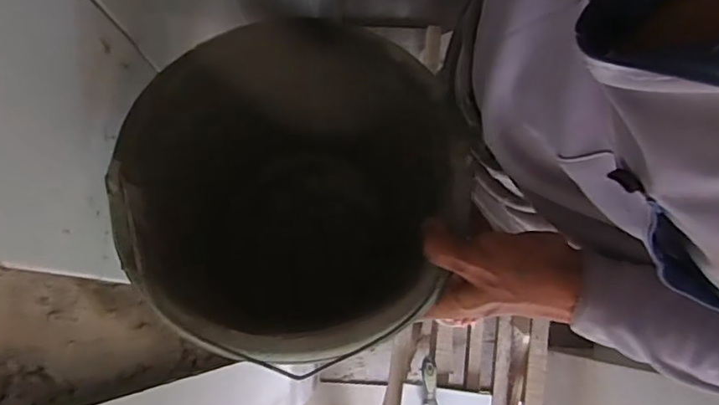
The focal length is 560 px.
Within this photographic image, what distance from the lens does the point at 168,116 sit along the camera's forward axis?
0.46 m

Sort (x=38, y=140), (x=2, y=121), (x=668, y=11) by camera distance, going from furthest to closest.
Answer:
(x=38, y=140) → (x=2, y=121) → (x=668, y=11)

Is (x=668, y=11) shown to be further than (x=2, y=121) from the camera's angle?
No

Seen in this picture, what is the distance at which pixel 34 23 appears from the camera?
339 millimetres

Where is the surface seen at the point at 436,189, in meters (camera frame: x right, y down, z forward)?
(0.078, -0.013, 0.568)

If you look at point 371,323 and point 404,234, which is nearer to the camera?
point 371,323

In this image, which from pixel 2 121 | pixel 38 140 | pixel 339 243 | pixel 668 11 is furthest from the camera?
pixel 339 243

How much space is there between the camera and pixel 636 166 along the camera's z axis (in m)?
0.25

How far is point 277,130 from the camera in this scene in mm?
543

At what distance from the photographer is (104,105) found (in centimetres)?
44.0

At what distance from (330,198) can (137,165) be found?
0.19 metres

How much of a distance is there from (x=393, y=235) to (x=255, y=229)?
0.446 ft

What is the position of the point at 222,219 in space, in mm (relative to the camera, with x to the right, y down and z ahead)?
(-130, 16, 530)

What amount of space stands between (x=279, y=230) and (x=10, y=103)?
26.9cm

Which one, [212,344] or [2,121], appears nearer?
[2,121]

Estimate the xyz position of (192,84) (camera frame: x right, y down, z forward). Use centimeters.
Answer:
(-13.9, -9.9, 46.2)

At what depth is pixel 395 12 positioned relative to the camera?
228.8cm

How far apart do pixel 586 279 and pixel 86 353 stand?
0.38 m

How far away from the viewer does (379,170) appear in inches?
22.47

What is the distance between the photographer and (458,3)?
2.25 meters

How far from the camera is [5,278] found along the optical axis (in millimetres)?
349

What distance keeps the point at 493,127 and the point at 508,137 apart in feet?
0.04

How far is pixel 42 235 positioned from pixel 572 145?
0.34m
